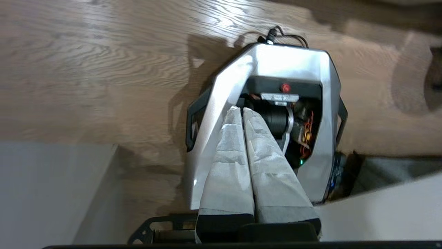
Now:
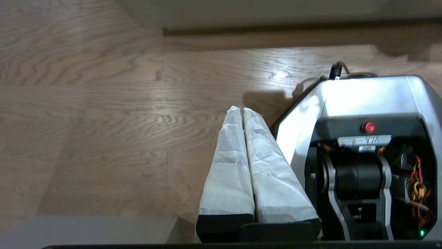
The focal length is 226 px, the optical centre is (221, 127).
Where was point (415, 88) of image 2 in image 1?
[323, 61]
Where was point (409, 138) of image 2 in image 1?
[310, 98]
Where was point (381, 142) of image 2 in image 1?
[292, 100]
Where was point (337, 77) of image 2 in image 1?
[270, 42]
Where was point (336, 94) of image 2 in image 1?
[267, 58]
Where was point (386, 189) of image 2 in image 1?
[287, 133]
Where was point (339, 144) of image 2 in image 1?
[262, 98]
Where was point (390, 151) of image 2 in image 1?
[297, 105]
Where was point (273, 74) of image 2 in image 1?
[219, 21]
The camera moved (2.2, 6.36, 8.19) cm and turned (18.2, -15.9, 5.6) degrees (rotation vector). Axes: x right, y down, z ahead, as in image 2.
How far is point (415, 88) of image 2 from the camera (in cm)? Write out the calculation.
In image 1: (323, 61)
Lens distortion: small
Without the rotation = (323, 61) rotated by (-18.2, 15.9, -5.6) degrees = (399, 116)
Shift in y = 116 − 88 = 28 px
Pixels from centre = 116 − 127 = -11 px
Depth = (focal length × move down − pixels from centre × move ahead) / shift = (226 × 6.36 − (-11) × 8.19) / 28 = (1437.36 − (-90.09)) / 28 = 1527.45 / 28 = 54.6 cm
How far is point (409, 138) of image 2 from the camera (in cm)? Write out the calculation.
In image 1: (310, 98)
Lens distortion: small
Without the rotation = (310, 98) rotated by (-18.2, 15.9, -5.6) degrees = (394, 158)
Shift in y = 158 − 138 = 20 px
Pixels from centre = 158 − 127 = 31 px
Depth = (focal length × move down − pixels from centre × move ahead) / shift = (226 × 6.36 − 31 × 8.19) / 20 = (1437.36 − 253.89) / 20 = 1183.47 / 20 = 59.2 cm
